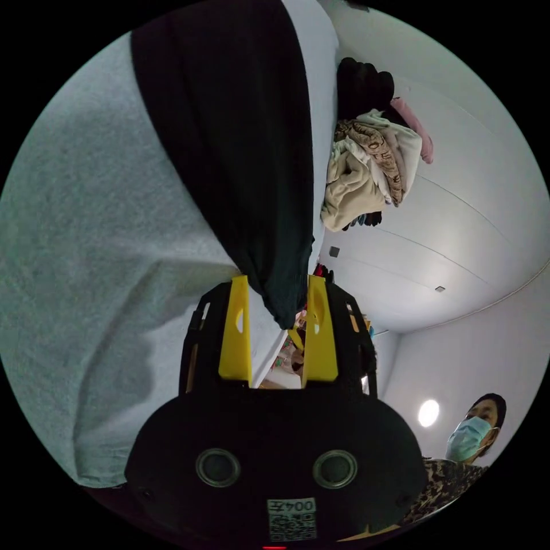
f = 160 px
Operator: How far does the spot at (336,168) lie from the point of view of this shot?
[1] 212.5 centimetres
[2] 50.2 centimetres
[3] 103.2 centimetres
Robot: [2] 50.2 centimetres
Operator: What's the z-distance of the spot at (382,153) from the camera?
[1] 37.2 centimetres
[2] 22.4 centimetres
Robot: [1] 37.2 centimetres
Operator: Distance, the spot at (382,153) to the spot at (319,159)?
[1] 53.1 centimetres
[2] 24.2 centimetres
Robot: [2] 24.2 centimetres
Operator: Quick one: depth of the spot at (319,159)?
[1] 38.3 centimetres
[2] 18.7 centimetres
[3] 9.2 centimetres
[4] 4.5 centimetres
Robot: [1] 38.3 centimetres
